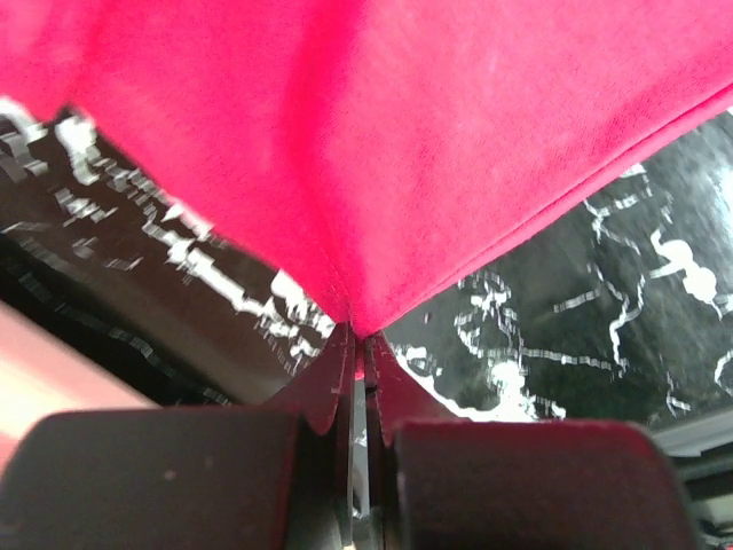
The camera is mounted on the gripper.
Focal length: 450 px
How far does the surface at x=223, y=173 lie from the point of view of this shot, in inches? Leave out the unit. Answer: 5.1
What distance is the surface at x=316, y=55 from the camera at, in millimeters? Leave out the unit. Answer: 108
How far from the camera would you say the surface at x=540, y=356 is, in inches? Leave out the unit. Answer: 6.7
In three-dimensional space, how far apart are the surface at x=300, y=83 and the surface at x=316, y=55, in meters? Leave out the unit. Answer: 0.008
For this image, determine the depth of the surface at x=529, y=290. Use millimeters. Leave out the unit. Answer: 152
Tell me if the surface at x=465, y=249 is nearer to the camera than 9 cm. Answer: No.
